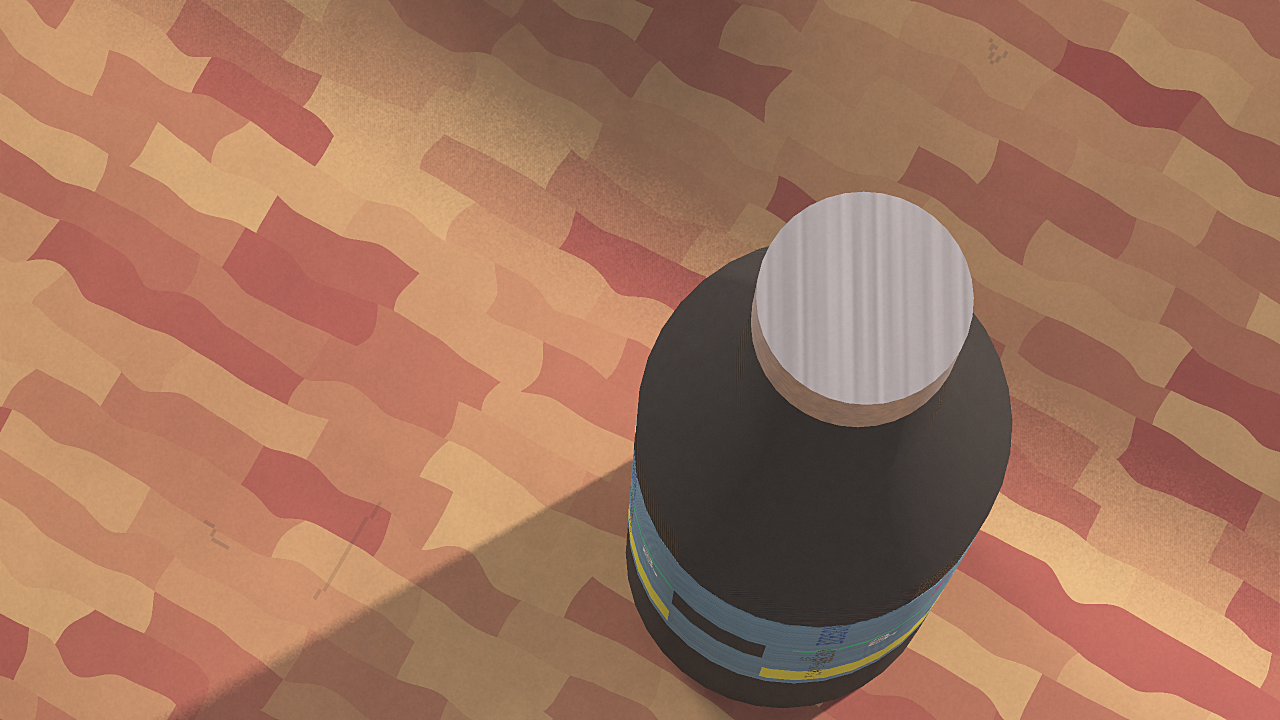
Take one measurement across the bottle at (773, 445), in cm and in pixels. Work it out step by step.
True size ≈ 5.9 cm
Opposite edges: (635, 434), (1006, 465)
Size in pixels = √((1006 - 635)² + (465 - 434)²) = 372 px
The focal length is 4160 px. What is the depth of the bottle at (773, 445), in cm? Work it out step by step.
Depth = focal length × true size / size in pixels = 4160 × 5.9 / 372 = 66.0 cm
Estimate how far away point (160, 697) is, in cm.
79.2
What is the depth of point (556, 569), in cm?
79.8
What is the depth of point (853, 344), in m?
0.572
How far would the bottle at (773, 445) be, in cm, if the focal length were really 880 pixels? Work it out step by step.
Depth = focal length × true size / size in pixels = 880 × 5.9 / 372 = 14.0 cm
